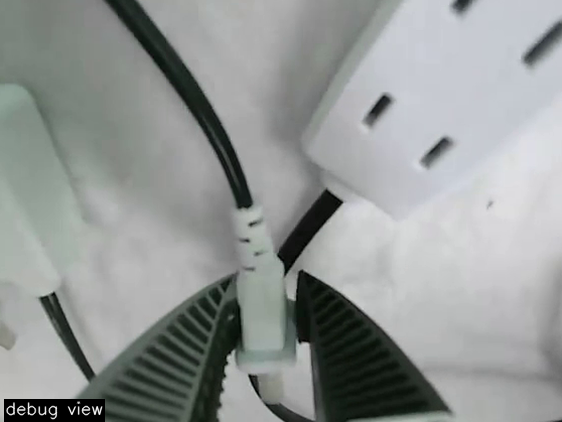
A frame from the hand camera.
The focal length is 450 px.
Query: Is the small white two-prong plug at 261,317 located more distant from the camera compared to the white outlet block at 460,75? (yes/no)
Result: Yes.
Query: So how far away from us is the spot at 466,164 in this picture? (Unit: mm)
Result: 87
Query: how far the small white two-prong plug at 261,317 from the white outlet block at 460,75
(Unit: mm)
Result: 70
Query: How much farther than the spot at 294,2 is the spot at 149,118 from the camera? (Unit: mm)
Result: 22
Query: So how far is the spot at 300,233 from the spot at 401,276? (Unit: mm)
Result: 39
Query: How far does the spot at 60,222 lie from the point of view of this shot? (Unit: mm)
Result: 134
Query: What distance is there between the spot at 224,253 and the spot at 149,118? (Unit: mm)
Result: 48
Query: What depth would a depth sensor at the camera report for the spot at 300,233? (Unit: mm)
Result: 123
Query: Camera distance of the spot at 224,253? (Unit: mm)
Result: 146
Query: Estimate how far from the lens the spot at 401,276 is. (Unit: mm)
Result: 141
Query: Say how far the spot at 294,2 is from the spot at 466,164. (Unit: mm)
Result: 52
